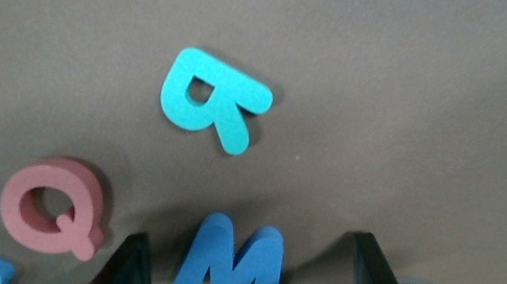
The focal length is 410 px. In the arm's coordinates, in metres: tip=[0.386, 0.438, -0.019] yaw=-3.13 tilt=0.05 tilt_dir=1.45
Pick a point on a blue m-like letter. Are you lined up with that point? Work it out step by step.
Blue m-like letter: at (256, 266)
Spot straight below the gripper: (251, 243)
Error right in the image ~ 0.004 m
Error up in the image ~ 0.005 m (as if seen from straight overhead; perspective puts the point's pixel below the landing spot)
Image right, in the arm's axes = (cos(yaw), sin(yaw)) = (cos(-3.13), sin(-3.13)) = (-1.000, -0.012)
Image up, in the arm's axes = (-sin(yaw), cos(yaw)) = (0.012, -1.000)
Move = error right * image right + error up * image up = 0.004 * (-1.000, -0.012) + 0.005 * (0.012, -1.000) = (-0.004, -0.005) m
Target = tip + move = (0.386, 0.438) + (-0.004, -0.005) = (0.382, 0.433) m
Length of the move = sqrt((-0.004)**2 + (-0.005)**2) = 0.006 m
Lined up (within 0.02 m)? 0.006 < 0.02, so yes
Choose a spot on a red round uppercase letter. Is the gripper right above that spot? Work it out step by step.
Red round uppercase letter: at (74, 233)
Spot straight below the gripper: (251, 243)
Error right in the image ~ -0.059 m
Error up in the image ~ 0.018 m
Image right, in the arm's axes = (cos(yaw), sin(yaw)) = (cos(-3.13), sin(-3.13)) = (-1.000, -0.012)
Image up, in the arm's axes = (-sin(yaw), cos(yaw)) = (0.012, -1.000)
Move = error right * image right + error up * image up = -0.059 * (-1.000, -0.012) + 0.018 * (0.012, -1.000) = (0.059, -0.017) m
Target = tip + move = (0.386, 0.438) + (0.059, -0.017) = (0.445, 0.421) m
Length of the move = sqrt(0.059**2 + (-0.017)**2) = 0.061 m
Lined up (within 0.02 m)? 0.061 >= 0.02, so no
